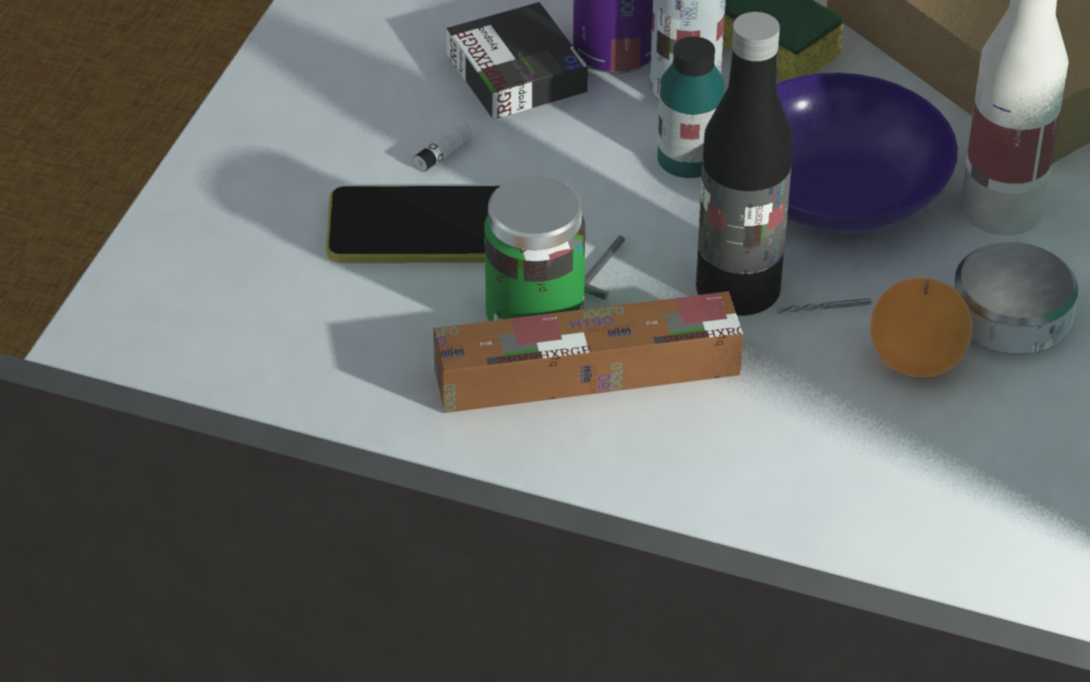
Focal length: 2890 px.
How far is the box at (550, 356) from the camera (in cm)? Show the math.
True span ~ 20.9 cm
Edges: (435, 371), (742, 332)
Apparent span = sqrt((742 - 435)**2 + (371 - 332)**2) = 309 px
Depth = focal length * true span / apparent span = 2890 * 20.9 / 309 = 195.5 cm
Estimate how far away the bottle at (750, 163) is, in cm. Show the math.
True span ~ 5.9 cm
Edges: (703, 160), (790, 166)
Apparent span = sqrt((790 - 703)**2 + (166 - 160)**2) = 87 px
Depth = focal length * true span / apparent span = 2890 * 5.9 / 87 = 196.0 cm
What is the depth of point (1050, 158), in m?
2.044
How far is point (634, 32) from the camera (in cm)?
217.7
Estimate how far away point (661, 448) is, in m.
1.921
